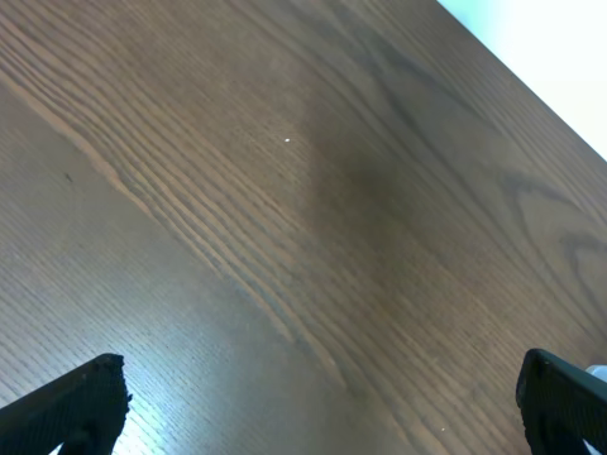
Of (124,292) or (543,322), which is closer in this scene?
(124,292)

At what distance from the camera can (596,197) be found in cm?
42.7

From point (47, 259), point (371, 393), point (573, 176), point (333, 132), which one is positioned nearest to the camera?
point (47, 259)

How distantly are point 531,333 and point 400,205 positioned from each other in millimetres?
180

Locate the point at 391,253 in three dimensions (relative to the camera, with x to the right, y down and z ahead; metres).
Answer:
(0.082, 0.024, 0.379)

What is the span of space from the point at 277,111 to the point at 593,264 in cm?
35.8

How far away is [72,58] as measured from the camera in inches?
14.01

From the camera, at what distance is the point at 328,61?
39.7 centimetres

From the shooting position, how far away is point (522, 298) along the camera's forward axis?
395 millimetres

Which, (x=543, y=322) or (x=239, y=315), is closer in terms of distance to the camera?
(x=239, y=315)

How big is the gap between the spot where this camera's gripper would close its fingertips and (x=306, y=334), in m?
0.27

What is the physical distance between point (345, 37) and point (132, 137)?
225mm

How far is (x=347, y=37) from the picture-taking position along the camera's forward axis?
405 mm

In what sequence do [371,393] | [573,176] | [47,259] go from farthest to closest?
[573,176] > [371,393] > [47,259]

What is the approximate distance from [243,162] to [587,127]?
0.36 meters

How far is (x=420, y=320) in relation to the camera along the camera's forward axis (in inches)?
14.71

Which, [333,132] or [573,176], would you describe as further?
[573,176]

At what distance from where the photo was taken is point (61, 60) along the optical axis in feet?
1.16

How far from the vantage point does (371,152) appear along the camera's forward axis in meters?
0.39

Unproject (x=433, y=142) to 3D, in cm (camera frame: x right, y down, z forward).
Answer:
(12.9, -8.5, 40.3)

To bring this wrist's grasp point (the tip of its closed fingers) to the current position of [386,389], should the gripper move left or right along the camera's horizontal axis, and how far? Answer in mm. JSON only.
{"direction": "right", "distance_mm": 72}

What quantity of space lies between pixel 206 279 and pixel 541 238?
33.1 cm

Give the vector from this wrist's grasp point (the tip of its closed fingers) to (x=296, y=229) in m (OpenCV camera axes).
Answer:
(-0.007, -0.032, 0.271)

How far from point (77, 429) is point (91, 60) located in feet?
1.19

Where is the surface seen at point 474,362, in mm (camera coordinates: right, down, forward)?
(160, 125, 376)

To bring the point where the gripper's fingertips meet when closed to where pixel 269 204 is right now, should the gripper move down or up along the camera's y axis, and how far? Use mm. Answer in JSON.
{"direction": "up", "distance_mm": 55}

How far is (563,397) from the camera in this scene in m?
0.08
